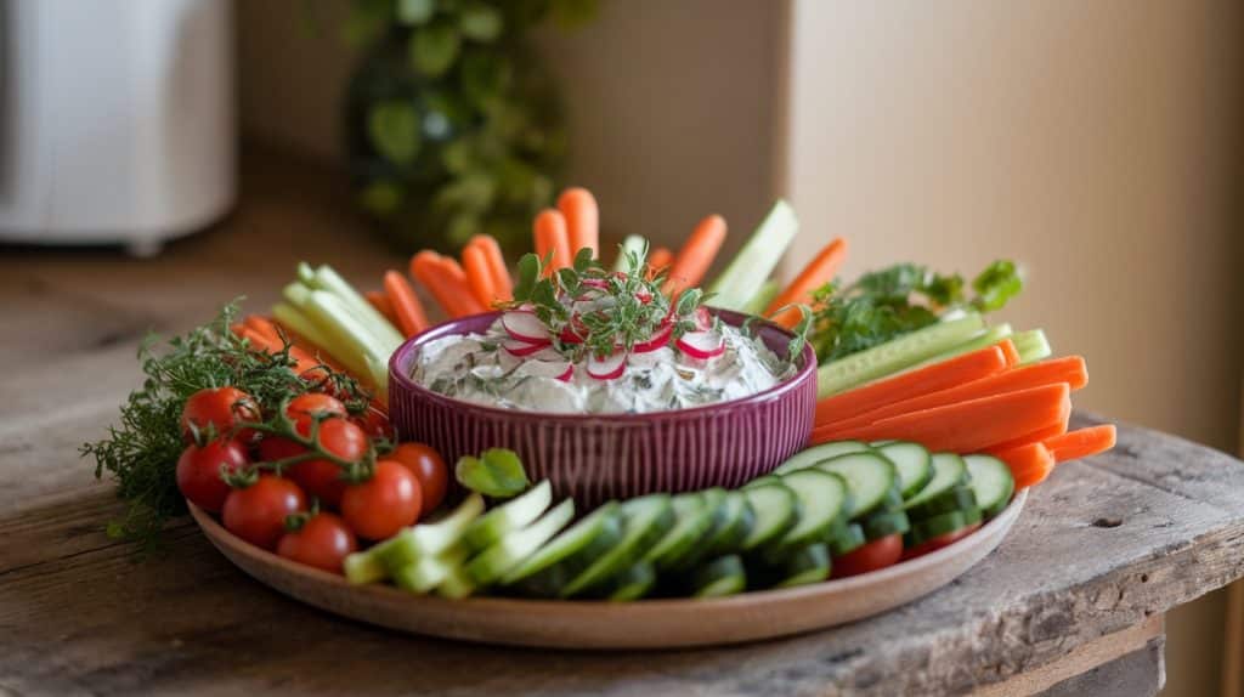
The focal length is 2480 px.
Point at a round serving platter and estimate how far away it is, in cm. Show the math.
Pixel: (620, 615)
Edges: (247, 572), (1005, 534)
Apparent span = √((1005 - 247)² + (572 - 534)²) = 759 px
Actual span ≈ 26.5 cm
Depth = focal length × actual span / apparent span = 2480 × 26.5 / 759 = 86.6 cm
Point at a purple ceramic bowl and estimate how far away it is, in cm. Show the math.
Pixel: (617, 436)
Edges: (390, 418), (808, 436)
Apparent span = √((808 - 390)² + (436 - 418)²) = 418 px
Actual span ≈ 15.2 cm
Depth = focal length × actual span / apparent span = 2480 × 15.2 / 418 = 90.2 cm
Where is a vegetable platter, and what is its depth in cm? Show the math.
Pixel: (621, 413)
Edges: (84, 449), (1106, 428)
Apparent span = √((1106 - 84)² + (449 - 428)²) = 1022 px
Actual span ≈ 37.8 cm
Depth = focal length × actual span / apparent span = 2480 × 37.8 / 1022 = 91.7 cm
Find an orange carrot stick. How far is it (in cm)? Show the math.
Pixel: (987, 386)
Edges: (818, 421), (1084, 364)
Apparent span = √((1084 - 818)² + (421 - 364)²) = 272 px
Actual span ≈ 10.6 cm
Depth = focal length × actual span / apparent span = 2480 × 10.6 / 272 = 96.6 cm
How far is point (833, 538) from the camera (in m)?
0.874
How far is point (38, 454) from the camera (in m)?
1.092
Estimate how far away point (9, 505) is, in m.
1.022
